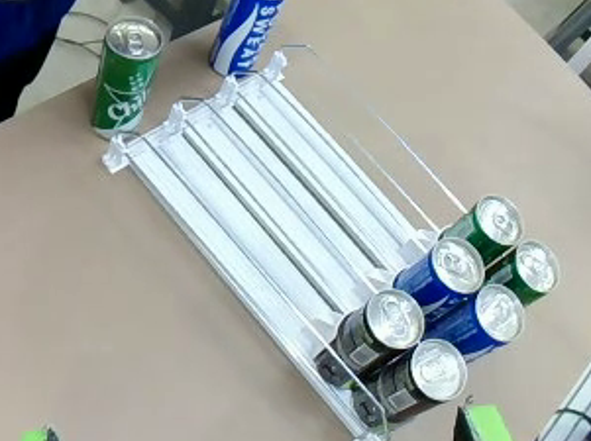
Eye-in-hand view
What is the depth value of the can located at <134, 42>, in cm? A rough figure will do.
61 centimetres.

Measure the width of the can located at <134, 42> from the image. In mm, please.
51 millimetres.

